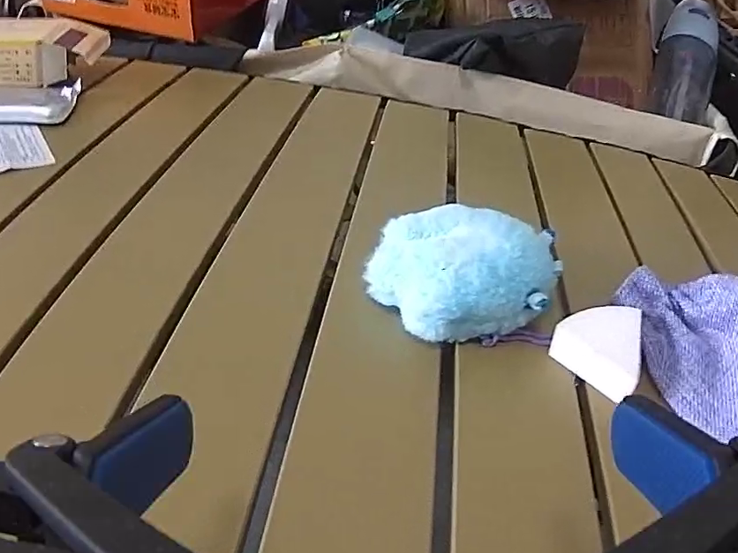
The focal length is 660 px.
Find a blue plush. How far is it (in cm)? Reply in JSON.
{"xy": [463, 272], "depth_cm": 28.0}
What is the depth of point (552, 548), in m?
0.203
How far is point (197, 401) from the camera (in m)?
0.235
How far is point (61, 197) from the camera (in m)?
0.341
